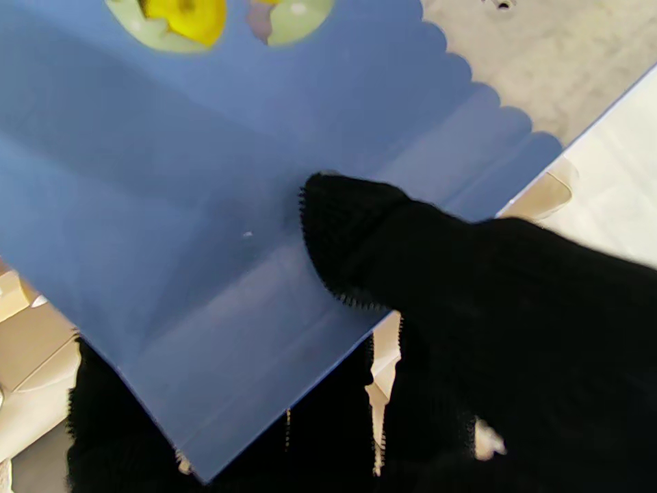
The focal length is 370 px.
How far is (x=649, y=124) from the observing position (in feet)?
1.55

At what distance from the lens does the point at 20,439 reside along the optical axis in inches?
17.82

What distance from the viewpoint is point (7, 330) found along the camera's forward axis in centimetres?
45.4

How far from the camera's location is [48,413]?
0.46 metres

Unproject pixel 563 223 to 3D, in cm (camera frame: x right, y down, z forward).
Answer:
(28.8, -2.8, 44.1)

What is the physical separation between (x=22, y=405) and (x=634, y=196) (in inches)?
31.06

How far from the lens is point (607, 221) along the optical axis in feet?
1.45

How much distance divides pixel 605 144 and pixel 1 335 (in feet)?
2.54

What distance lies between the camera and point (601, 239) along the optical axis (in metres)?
0.44

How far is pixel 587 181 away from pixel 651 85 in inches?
7.37

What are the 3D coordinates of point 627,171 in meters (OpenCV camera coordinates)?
(0.384, -0.096, 0.455)

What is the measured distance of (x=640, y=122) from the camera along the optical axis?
1.544 ft

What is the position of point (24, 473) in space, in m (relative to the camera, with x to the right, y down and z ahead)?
(-0.359, 0.269, 0.455)

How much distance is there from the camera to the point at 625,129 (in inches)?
18.36

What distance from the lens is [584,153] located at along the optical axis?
0.46m
